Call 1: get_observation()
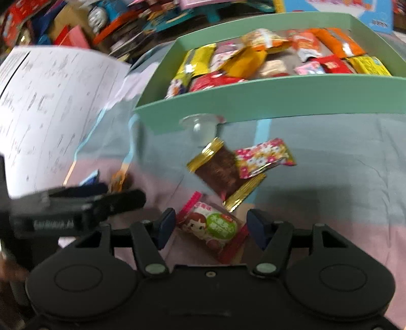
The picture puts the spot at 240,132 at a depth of 8.6in.
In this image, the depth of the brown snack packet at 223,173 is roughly 7.6in.
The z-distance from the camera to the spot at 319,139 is 6.9in.
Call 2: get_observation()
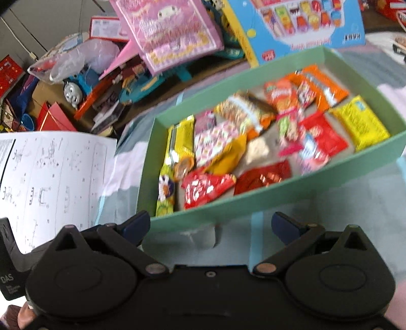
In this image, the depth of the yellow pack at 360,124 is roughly 7.2in.
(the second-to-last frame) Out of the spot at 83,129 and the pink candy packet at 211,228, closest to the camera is the pink candy packet at 211,228.
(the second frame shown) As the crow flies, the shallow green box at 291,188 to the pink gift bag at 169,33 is 16.5in.
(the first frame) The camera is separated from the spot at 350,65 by 7.8in.
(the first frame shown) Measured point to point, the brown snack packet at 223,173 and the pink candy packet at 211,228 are 2.3in apart.
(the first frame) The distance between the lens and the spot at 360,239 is 4.6in.
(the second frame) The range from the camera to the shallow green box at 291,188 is 7.1in.
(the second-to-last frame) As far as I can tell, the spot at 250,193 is 7.0in from the camera.
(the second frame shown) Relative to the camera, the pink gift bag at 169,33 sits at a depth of 14.0in.
